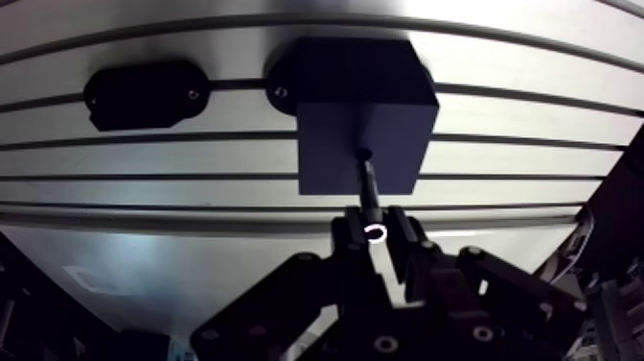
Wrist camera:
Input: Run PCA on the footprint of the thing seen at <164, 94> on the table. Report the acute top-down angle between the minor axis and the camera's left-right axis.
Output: Approximately 86 degrees.
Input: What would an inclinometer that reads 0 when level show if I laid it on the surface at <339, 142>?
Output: Approximately 1 degree.
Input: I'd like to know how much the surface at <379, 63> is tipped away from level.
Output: Approximately 89 degrees.
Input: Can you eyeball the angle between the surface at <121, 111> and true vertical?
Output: Approximately 62 degrees.
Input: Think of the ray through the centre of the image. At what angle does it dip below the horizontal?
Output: Approximately 40 degrees.
